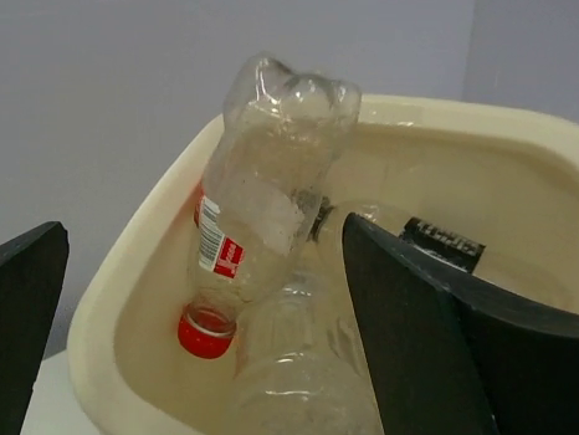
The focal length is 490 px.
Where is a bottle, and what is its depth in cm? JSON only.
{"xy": [288, 119], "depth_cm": 23.6}
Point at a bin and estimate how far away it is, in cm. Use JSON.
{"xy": [518, 179], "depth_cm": 25.3}
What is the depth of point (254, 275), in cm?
23.5
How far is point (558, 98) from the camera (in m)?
0.469
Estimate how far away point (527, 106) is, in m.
0.504
